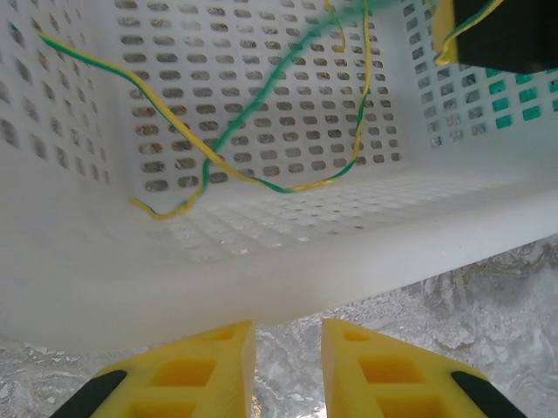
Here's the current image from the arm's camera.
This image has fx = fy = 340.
Guess how far the surface at <335, 50> is from the lens. No need to be exact. -> 22 cm or so.
delta depth the surface at <142, 172> vs the surface at <80, 333>? No need to be exact. -> Approximately 10 cm.
Who's closer to the camera, the surface at <500, 293> or the surface at <288, 353>? -> The surface at <288, 353>, by the look of it.
